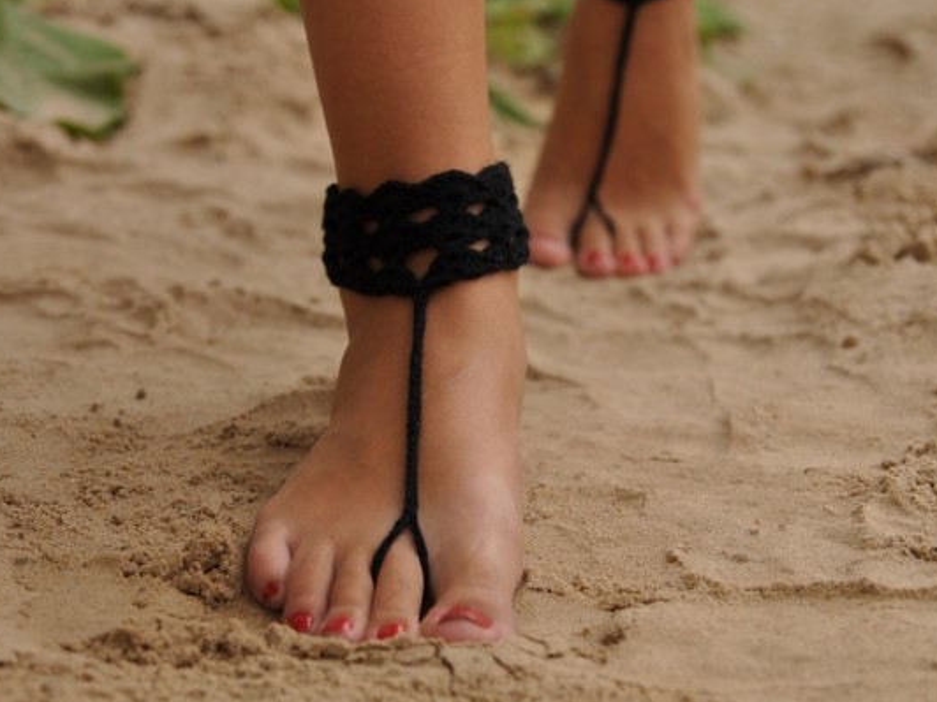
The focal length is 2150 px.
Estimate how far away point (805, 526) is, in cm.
72.8
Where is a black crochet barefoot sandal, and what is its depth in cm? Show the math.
Position in the image: (390, 263)
Endpoints: (421, 614), (435, 175)
Span in pixels = sqrt((435 - 421)^2 + (614 - 175)^2) = 439 px
Physical span ≈ 15.0 cm
Depth = focal length * physical span / span in pixels = 2150 * 15.0 / 439 = 73.5 cm
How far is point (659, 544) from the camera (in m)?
0.721
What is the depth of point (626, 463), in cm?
77.8
